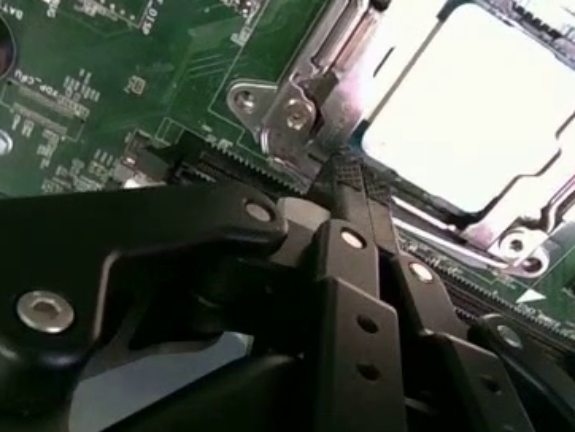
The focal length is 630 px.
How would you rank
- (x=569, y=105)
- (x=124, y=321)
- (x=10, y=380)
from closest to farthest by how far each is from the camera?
(x=10, y=380), (x=124, y=321), (x=569, y=105)

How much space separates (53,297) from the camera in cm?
7.5

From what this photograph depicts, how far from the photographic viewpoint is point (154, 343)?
0.340ft

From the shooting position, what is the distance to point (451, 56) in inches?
5.62

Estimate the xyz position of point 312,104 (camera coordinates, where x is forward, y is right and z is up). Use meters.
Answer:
(0.153, 0.006, 0.027)

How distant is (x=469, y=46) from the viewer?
141mm

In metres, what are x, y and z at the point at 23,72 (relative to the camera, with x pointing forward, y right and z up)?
(0.161, -0.067, 0.036)

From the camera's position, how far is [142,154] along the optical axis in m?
0.153

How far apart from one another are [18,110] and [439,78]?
0.354 feet

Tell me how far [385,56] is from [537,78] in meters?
0.035

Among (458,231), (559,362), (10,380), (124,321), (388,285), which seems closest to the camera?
(10,380)

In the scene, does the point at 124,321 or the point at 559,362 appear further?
the point at 559,362

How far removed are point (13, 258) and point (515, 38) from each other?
0.370ft

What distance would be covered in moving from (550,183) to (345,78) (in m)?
0.060

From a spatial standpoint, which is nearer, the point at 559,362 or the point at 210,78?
the point at 210,78

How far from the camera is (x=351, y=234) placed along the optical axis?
0.122m

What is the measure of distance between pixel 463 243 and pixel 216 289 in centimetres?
9.2

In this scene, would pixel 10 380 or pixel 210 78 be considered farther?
pixel 210 78

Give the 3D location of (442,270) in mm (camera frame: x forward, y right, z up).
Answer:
(185, 46, -16)

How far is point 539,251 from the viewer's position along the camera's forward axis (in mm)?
177

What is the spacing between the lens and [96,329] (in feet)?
0.243

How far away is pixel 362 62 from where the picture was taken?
5.76 inches

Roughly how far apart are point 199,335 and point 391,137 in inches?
2.88
